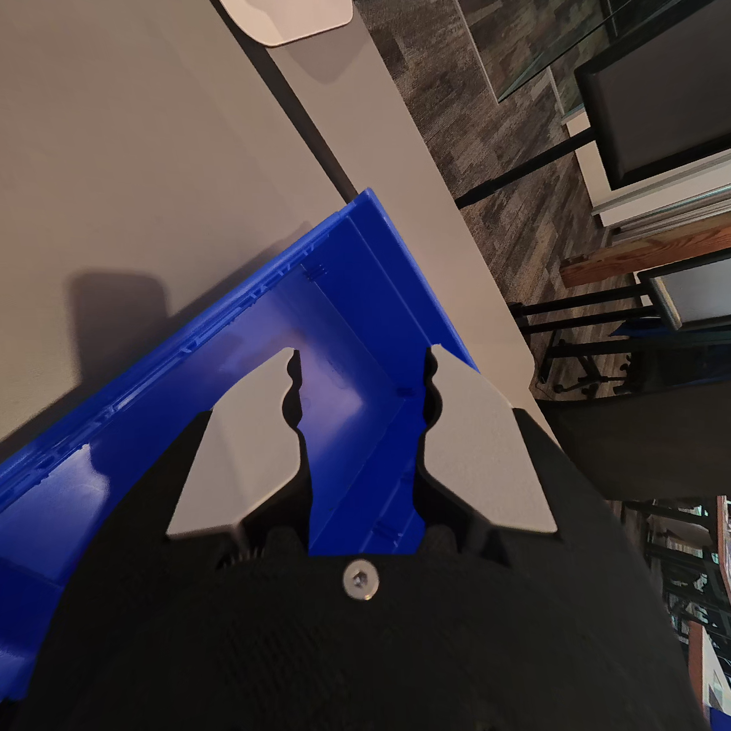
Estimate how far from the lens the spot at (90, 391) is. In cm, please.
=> 18.7 cm.
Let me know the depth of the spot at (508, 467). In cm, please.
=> 7.4 cm.
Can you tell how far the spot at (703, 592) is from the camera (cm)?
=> 372.0 cm.
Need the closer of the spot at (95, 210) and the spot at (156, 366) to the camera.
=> The spot at (156, 366).
